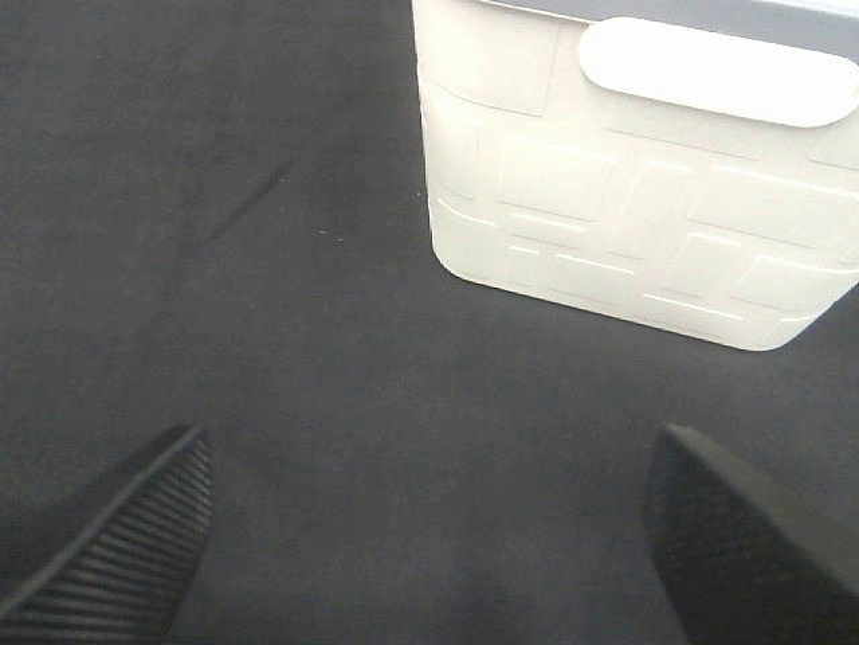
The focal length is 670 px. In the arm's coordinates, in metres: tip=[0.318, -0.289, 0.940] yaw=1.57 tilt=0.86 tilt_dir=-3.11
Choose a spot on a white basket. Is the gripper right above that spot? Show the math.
White basket: at (631, 227)
Where the gripper would land: (432, 587)
Offset right in the picture ≈ 0.091 m
Offset up in the picture ≈ 0.144 m
Picture right, in the arm's axes = (cos(yaw), sin(yaw)) = (cos(1.57), sin(1.57)) = (0.001, 1.000)
Picture up, in the arm's axes = (-sin(yaw), cos(yaw)) = (-1.000, 0.001)
Move = offset right * picture right + offset up * picture up = 0.091 * (0.001, 1.000) + 0.144 * (-1.000, 0.001) = (-0.144, 0.091) m
New position = tip + move = (0.318, -0.289) + (-0.144, 0.091) = (0.174, -0.198) m
Length of the move = sqrt((-0.144)^2 + 0.091^2) = 0.170 m
Lined up (within 0.02 m)? 0.170 >= 0.02, so no
